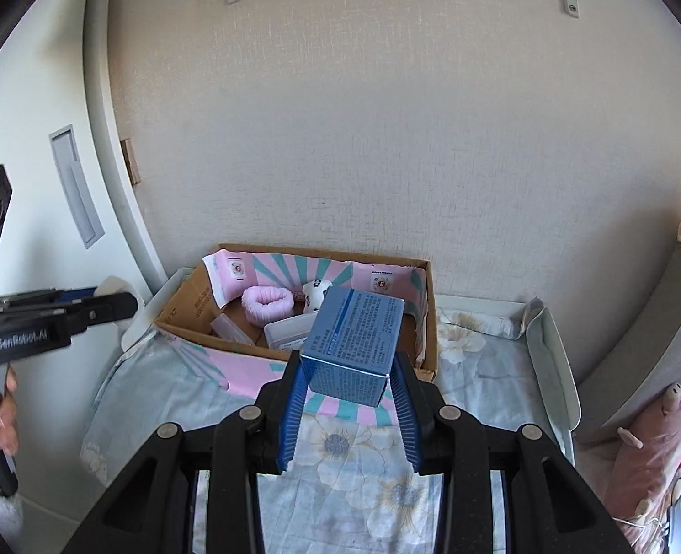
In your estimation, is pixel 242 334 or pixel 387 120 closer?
pixel 387 120

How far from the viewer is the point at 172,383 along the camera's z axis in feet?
1.05

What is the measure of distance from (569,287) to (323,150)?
1.289 feet

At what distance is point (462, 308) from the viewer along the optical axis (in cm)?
38.0

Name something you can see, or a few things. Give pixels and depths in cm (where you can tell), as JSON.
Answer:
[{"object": "pink pig toy", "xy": [653, 442]}, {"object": "cardboard box", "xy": [432, 333], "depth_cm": 25.8}]

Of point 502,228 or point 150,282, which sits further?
point 150,282

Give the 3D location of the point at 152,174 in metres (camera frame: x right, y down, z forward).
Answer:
(-0.301, -0.166, 0.355)

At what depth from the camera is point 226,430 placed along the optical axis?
0.212ft

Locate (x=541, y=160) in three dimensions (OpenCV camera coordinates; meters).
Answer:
(0.225, -0.133, 0.236)

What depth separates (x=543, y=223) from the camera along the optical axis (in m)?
0.28

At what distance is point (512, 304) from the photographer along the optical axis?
358 mm

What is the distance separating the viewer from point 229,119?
28.7 centimetres

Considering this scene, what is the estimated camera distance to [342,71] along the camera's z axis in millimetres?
235

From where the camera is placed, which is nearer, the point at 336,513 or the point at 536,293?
the point at 336,513

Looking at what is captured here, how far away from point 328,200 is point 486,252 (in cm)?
21.2

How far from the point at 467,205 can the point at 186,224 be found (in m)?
0.41

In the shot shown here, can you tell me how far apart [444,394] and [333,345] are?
9.91 inches

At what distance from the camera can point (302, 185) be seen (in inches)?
12.97
